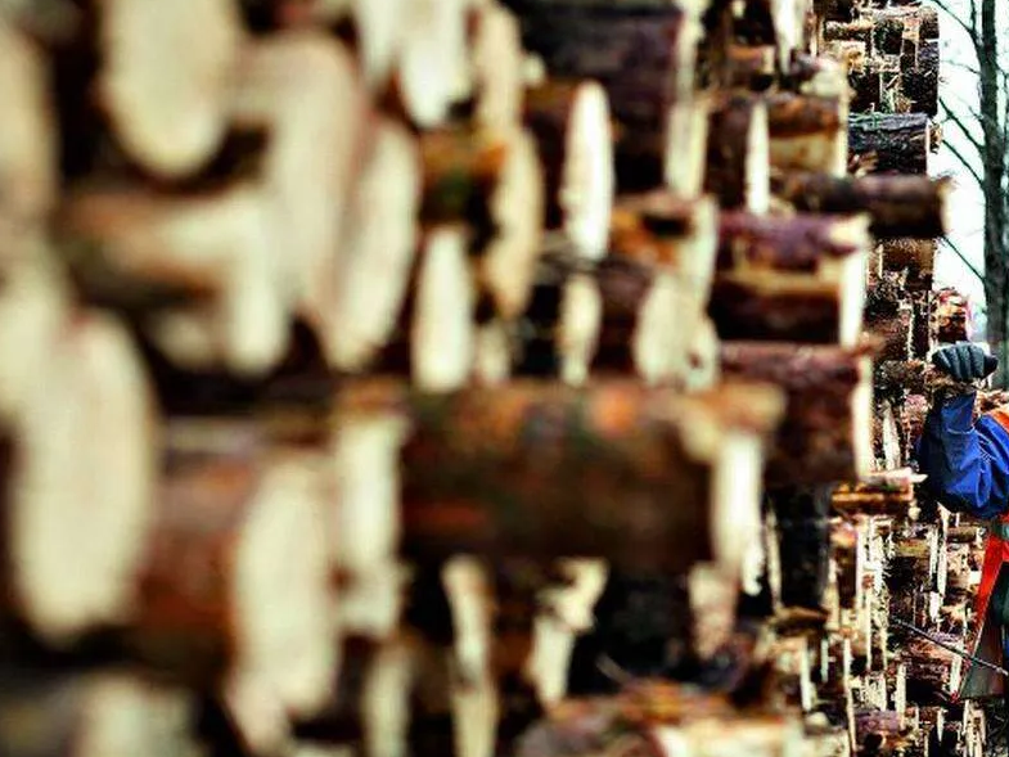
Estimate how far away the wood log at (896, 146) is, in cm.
457.8
